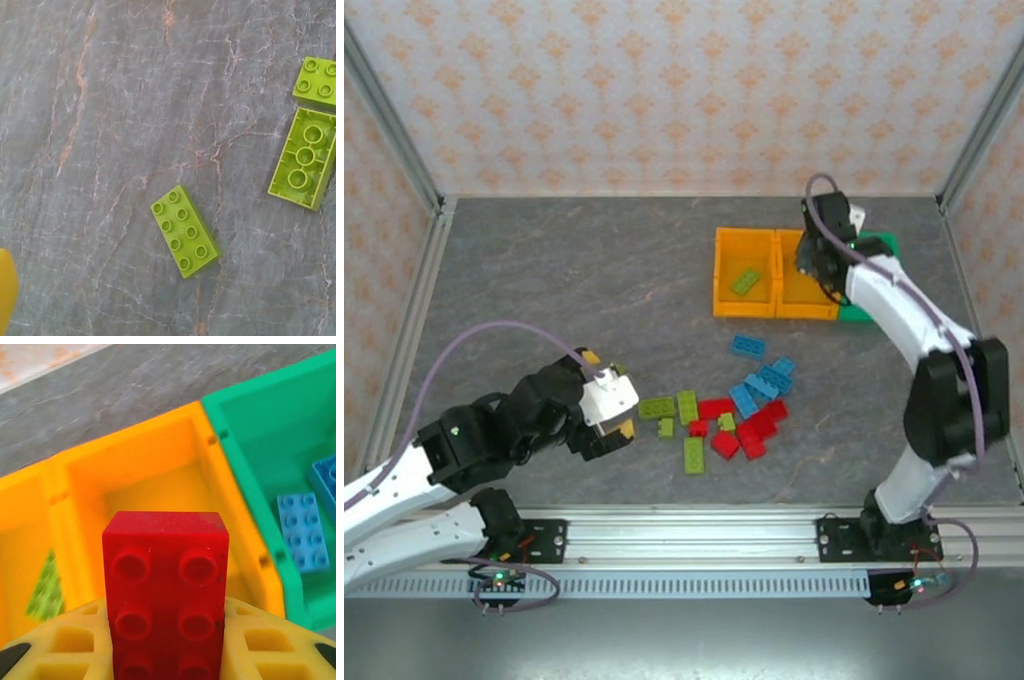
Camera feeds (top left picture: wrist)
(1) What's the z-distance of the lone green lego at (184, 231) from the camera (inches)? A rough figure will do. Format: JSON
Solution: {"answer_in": 12}
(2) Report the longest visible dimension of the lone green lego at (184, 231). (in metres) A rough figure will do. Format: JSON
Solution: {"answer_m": 0.06}
